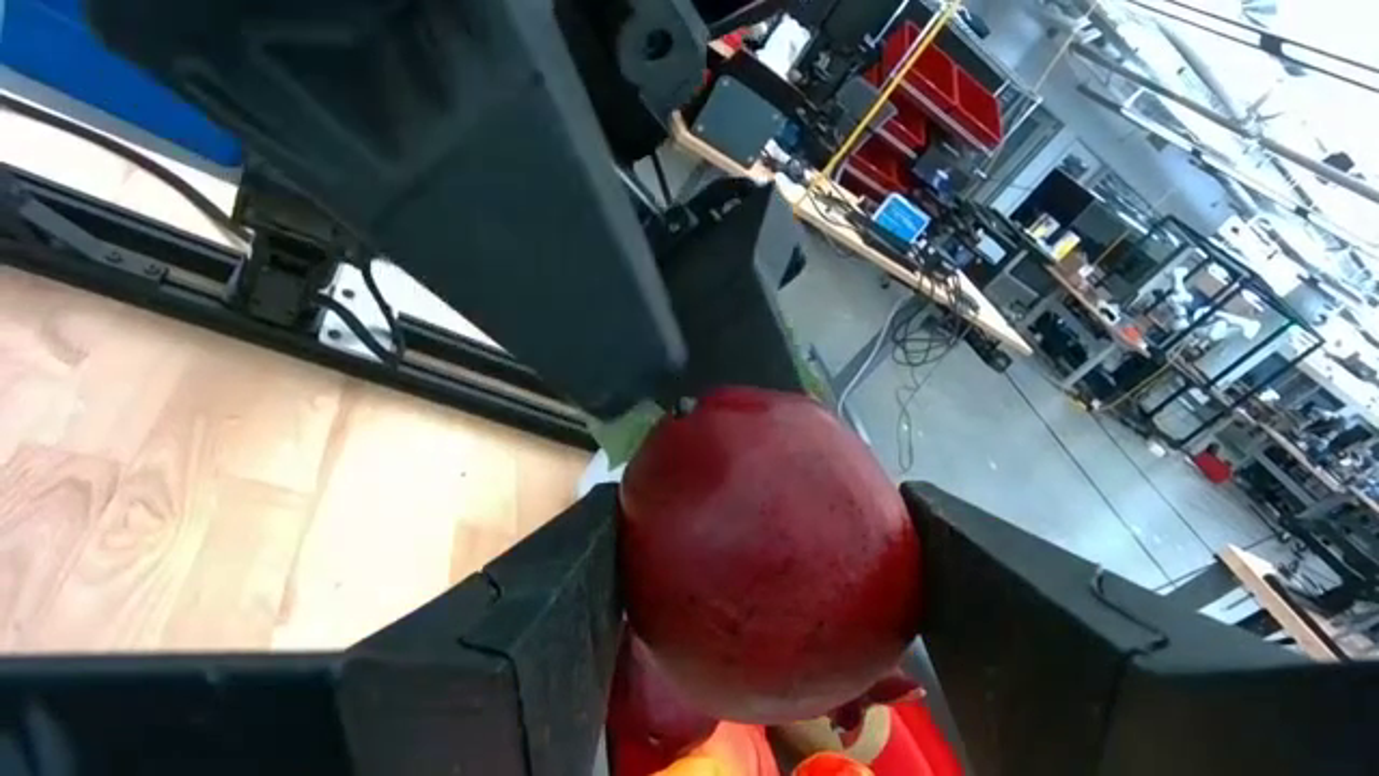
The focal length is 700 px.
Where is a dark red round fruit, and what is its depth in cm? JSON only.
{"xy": [768, 542], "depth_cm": 8.5}
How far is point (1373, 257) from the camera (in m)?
4.55
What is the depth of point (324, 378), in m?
0.51
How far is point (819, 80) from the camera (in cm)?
443.6
